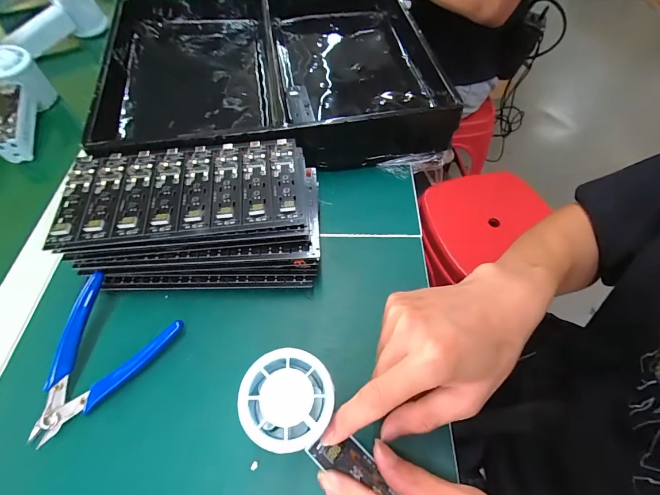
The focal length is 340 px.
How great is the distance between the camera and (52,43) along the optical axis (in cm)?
55.2

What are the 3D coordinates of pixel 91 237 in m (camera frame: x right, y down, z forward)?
(-0.185, -0.008, 0.262)

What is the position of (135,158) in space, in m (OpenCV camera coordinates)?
(-0.177, -0.081, 0.308)

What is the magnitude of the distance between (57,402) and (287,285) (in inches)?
7.41

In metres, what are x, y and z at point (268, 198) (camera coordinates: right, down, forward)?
(-0.051, -0.041, 0.282)

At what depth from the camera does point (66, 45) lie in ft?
1.85

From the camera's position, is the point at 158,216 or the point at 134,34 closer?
the point at 158,216

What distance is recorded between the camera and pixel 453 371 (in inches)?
7.34

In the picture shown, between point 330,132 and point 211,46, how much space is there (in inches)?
10.00

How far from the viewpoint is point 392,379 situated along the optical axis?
0.623 ft

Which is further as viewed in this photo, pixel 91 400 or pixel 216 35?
pixel 216 35

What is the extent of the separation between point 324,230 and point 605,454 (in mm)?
314

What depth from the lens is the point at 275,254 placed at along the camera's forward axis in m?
0.28

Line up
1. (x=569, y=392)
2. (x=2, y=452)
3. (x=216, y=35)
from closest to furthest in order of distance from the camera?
(x=2, y=452)
(x=569, y=392)
(x=216, y=35)

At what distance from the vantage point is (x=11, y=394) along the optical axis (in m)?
0.25

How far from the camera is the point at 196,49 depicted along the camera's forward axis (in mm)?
454

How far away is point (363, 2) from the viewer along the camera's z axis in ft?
1.59

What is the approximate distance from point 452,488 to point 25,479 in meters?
0.28

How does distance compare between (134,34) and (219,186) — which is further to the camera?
(134,34)

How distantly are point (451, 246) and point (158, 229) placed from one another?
60.1 cm

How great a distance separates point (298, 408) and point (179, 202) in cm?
18.8

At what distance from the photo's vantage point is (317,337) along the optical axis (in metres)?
0.28

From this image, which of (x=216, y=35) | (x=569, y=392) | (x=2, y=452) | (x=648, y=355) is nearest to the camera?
(x=2, y=452)
